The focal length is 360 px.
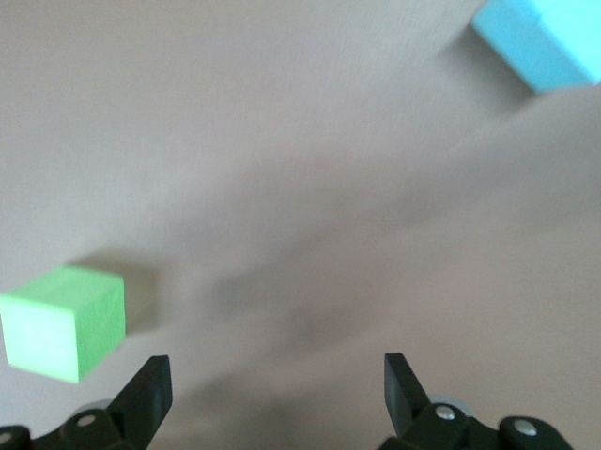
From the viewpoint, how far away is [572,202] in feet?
0.793

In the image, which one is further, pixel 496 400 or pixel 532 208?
pixel 496 400

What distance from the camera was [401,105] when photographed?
238 mm

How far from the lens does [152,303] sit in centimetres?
31.3

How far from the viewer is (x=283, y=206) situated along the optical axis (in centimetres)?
27.0

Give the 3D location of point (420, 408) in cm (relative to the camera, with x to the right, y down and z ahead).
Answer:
(3.6, 5.7, 11.2)

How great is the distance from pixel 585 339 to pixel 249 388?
0.273 m

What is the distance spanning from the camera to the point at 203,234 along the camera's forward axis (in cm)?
28.7

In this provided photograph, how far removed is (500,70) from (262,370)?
29.0 cm

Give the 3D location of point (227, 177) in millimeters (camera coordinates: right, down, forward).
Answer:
(-56, -36, 269)

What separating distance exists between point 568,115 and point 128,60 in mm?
296

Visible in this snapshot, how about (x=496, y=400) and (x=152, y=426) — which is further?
(x=496, y=400)

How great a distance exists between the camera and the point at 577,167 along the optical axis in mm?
235

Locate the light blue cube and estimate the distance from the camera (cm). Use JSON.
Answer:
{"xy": [545, 42], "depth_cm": 17.6}

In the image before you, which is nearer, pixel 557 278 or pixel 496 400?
pixel 557 278

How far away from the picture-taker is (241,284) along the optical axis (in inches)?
11.62

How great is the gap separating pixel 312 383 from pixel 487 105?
25.6 centimetres

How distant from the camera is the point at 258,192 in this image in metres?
0.269
